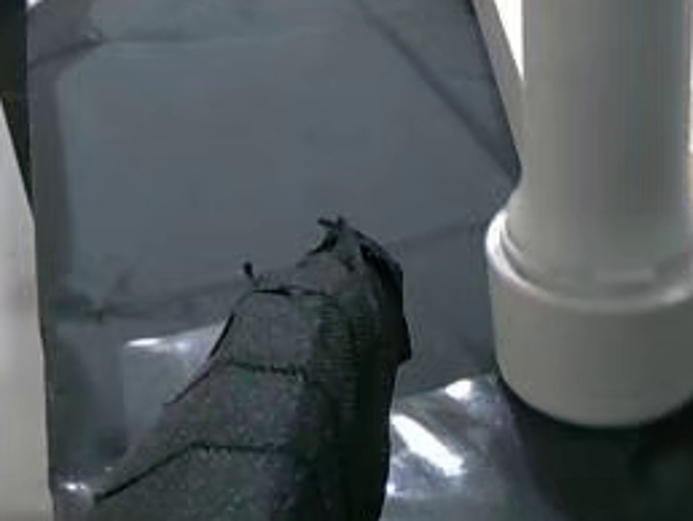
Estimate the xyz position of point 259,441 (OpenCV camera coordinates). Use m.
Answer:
(-0.005, 0.011, 0.071)

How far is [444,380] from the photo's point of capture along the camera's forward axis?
0.856ft

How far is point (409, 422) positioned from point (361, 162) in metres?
0.132

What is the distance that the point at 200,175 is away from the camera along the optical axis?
366 millimetres

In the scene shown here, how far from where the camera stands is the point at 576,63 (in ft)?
0.632

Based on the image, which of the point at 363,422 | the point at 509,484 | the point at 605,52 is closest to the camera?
the point at 363,422

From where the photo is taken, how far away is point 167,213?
345mm

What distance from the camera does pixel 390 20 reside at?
18.71 inches

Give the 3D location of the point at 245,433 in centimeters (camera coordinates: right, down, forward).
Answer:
(-0.6, 1.1, 7.2)

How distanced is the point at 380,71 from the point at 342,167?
0.080 m

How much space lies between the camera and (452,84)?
0.409 m

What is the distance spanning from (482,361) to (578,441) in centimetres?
3.6

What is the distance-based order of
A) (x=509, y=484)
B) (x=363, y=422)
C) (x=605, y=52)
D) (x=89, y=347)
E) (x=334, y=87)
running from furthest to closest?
1. (x=334, y=87)
2. (x=89, y=347)
3. (x=509, y=484)
4. (x=605, y=52)
5. (x=363, y=422)

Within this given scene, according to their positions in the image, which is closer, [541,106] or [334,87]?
[541,106]

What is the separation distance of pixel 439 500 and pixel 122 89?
257mm

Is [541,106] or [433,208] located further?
[433,208]

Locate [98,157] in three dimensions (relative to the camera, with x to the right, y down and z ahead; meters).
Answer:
(-0.083, -0.036, 0.387)

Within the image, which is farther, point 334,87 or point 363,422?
point 334,87

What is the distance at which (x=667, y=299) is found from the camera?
0.218m

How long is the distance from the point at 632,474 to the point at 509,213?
0.199ft

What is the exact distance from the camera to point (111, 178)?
1.219ft

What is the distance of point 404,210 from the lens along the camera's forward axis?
0.331 metres
